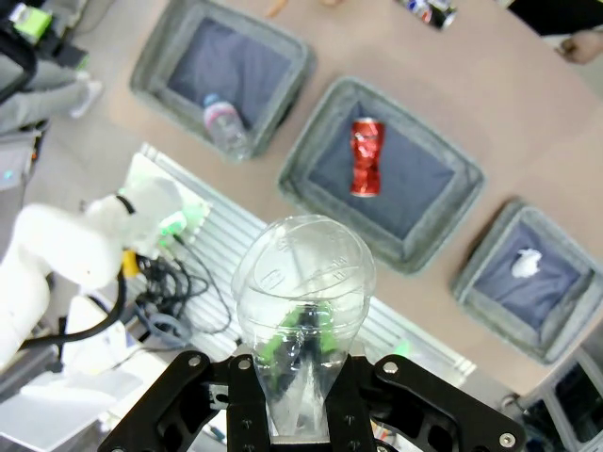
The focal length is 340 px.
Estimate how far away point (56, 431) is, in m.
0.500
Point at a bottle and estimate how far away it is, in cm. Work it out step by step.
Location: (222, 121)
Edge pixels: (210, 135), (241, 120)
Span in pixels = sqrt((241 - 210)^2 + (135 - 120)^2) = 34 px
Real span ≈ 5.4 cm
Depth = focal length * real span / span in pixels = 340 * 5.4 / 34 = 54.0 cm
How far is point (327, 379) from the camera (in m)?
0.094
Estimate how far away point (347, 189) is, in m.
0.597
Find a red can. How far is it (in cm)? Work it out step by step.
Location: (367, 129)
Edge pixels: (363, 196), (369, 117)
Span in pixels = sqrt((369 - 363)^2 + (196 - 117)^2) = 79 px
Real span ≈ 12.6 cm
Depth = focal length * real span / span in pixels = 340 * 12.6 / 79 = 54.2 cm
